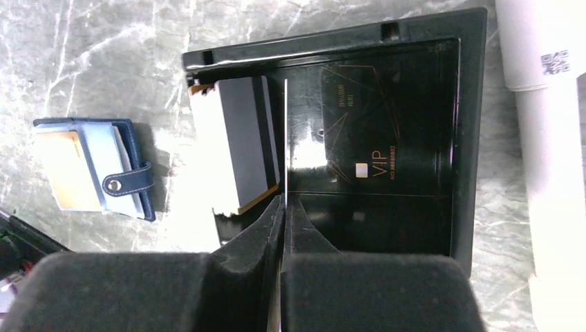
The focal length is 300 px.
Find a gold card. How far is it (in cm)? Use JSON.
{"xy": [59, 150], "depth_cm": 30.9}
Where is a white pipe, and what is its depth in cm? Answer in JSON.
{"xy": [542, 66], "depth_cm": 14.7}
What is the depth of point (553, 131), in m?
0.156
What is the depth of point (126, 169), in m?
0.281
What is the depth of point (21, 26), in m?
0.302
